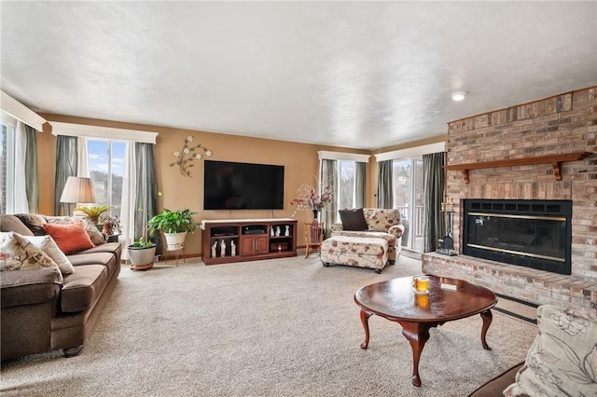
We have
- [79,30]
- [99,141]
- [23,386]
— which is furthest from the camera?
[99,141]

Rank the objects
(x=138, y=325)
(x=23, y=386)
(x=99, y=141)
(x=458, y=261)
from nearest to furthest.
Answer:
(x=23, y=386) → (x=138, y=325) → (x=458, y=261) → (x=99, y=141)

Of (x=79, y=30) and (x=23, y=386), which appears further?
(x=79, y=30)

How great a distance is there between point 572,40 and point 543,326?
2305mm

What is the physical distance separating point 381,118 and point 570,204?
2456 millimetres

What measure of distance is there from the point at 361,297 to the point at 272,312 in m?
1.09

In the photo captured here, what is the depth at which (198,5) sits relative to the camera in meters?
1.85

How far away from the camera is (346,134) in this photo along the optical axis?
5496mm

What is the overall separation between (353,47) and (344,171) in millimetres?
4696

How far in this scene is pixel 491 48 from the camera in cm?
231

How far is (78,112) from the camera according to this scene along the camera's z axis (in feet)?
14.1

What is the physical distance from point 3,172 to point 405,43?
191 inches

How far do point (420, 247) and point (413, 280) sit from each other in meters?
4.11

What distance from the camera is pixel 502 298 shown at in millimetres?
3422

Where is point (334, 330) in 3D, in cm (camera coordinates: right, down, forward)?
(31, 114, 254)

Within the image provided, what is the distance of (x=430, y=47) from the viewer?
2320 millimetres

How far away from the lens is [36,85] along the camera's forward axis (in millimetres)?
3240

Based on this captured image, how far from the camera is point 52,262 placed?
2.25m

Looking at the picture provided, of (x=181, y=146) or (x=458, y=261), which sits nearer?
(x=458, y=261)

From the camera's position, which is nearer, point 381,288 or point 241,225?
point 381,288

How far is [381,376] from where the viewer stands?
1890mm

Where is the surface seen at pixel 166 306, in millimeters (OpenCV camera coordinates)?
(-1376, 1123, 3072)

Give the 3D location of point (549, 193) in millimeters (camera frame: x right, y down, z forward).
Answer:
(2914, -59, 3416)
